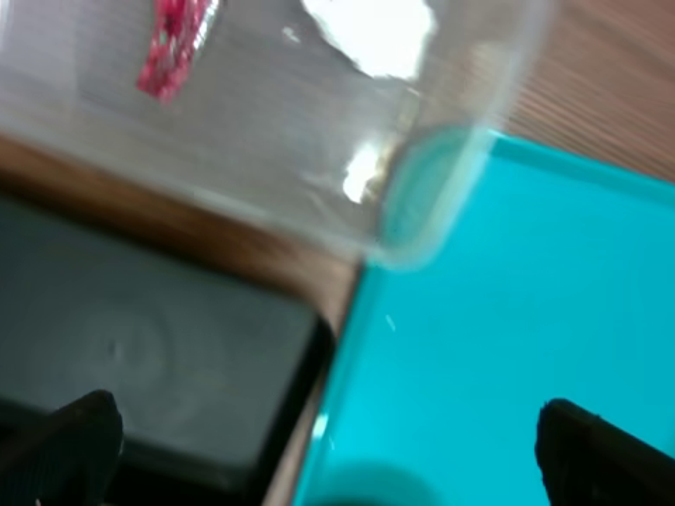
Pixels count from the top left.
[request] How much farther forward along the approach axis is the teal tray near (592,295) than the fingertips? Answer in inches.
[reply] 8.7 inches.
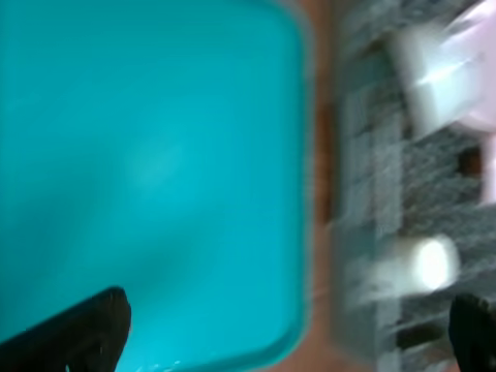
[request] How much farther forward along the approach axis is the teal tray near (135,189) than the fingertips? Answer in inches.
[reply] 8.5 inches.
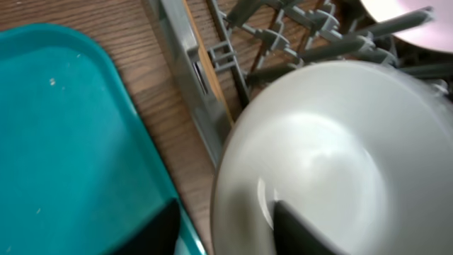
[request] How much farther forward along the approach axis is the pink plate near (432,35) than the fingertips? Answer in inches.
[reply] 4.8 inches.
